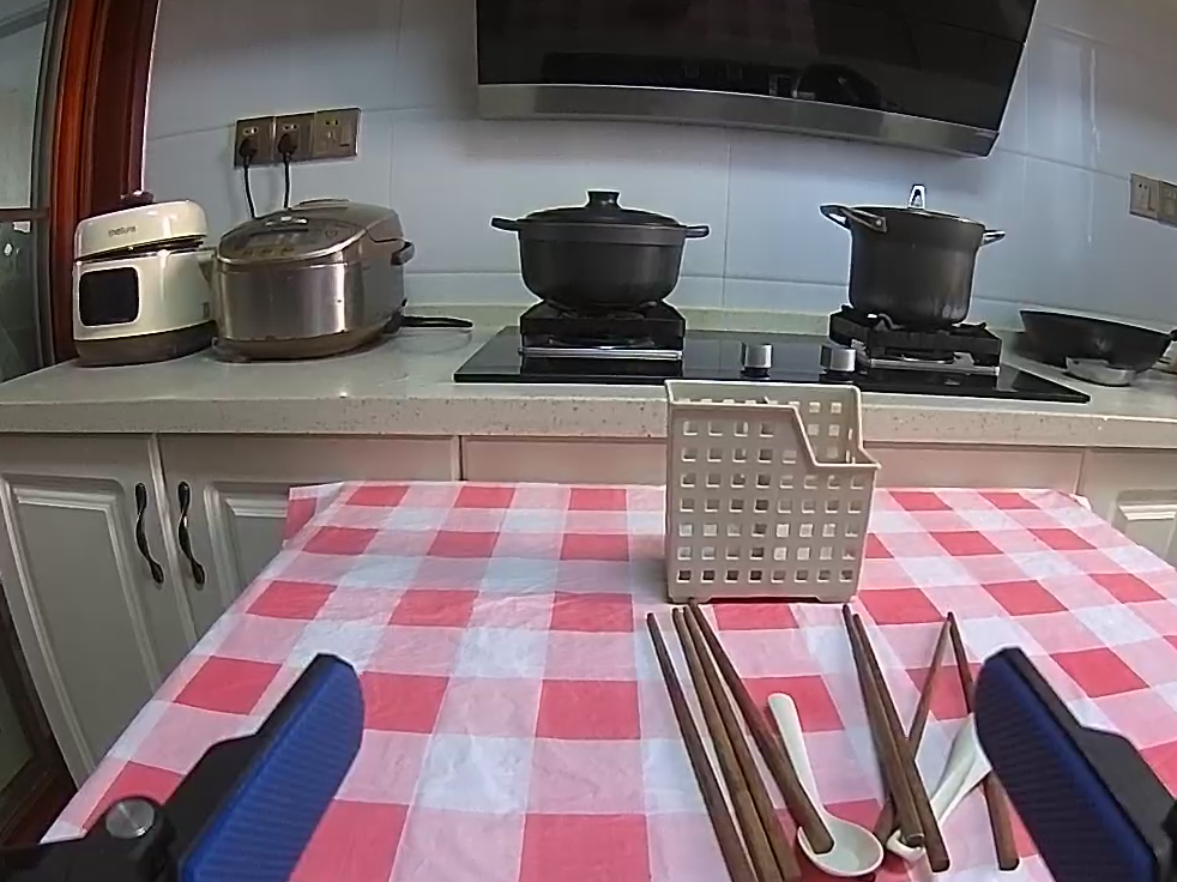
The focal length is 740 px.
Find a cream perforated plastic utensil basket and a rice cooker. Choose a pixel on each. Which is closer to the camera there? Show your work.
Cream perforated plastic utensil basket: pixel (770, 472), depth ≈ 50.0 cm
Rice cooker: pixel (144, 304), depth ≈ 86.9 cm
Compare the depths: 50.0 < 86.9
Closer: cream perforated plastic utensil basket
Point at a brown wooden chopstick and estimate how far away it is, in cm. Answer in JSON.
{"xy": [743, 879], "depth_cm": 27.4}
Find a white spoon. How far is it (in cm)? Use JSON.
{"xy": [856, 851], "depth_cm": 28.7}
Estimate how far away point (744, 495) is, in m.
0.504
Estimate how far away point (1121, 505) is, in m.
0.862
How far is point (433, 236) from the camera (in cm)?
124.1
